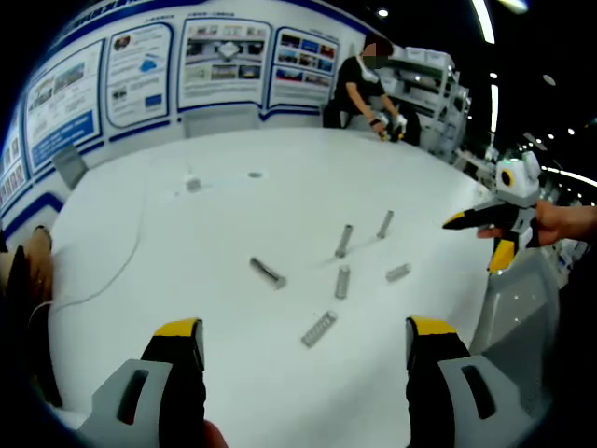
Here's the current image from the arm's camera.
Need to know the nearer one: point (x=463, y=189) or point (x=179, y=164).
point (x=179, y=164)
Need to know the nearer one: point (x=409, y=266) or the standing person located at (x=360, y=89).
point (x=409, y=266)
Need to know the nearer one: point (x=451, y=191) or point (x=356, y=142).
point (x=451, y=191)
